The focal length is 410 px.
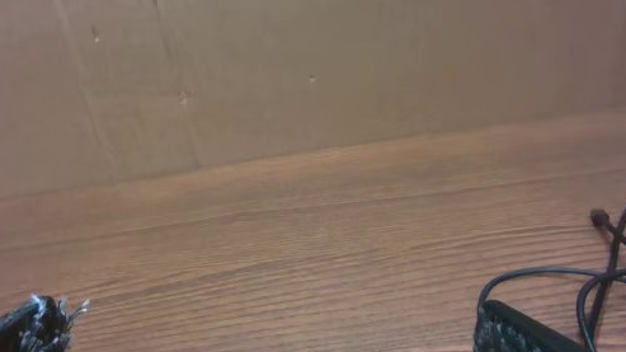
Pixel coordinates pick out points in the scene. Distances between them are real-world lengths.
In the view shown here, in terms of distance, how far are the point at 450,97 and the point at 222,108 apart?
0.333m

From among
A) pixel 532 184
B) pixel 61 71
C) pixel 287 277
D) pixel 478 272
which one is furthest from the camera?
pixel 61 71

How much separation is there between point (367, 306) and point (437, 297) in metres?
0.056

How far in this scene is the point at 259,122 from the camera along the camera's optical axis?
61.8cm

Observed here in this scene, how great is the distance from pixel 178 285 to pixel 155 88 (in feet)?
1.052

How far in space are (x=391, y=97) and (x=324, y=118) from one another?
0.102 m

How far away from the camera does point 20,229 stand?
54.7 centimetres

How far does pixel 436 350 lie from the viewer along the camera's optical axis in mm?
300

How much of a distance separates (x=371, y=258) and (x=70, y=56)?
504mm

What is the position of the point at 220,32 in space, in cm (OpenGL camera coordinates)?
(-12.9, 19.9, -55.8)

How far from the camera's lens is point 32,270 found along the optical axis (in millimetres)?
452

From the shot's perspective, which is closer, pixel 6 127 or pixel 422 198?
pixel 422 198

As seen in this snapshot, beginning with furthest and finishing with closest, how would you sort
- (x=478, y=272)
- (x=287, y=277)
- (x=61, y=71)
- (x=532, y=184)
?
(x=61, y=71) > (x=532, y=184) > (x=287, y=277) > (x=478, y=272)

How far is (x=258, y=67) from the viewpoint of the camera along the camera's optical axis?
1.909 ft

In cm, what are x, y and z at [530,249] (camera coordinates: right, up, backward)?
(18.9, -6.4, -37.9)

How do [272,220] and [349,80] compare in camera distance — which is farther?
[349,80]

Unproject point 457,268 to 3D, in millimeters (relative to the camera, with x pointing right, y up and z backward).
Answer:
(124, -80, -369)

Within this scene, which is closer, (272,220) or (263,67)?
(272,220)

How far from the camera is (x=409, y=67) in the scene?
0.592m

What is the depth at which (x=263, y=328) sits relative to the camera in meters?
0.336

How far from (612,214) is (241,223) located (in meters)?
0.371

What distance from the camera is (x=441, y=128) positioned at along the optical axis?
0.635m

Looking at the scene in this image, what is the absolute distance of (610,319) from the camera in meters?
0.306
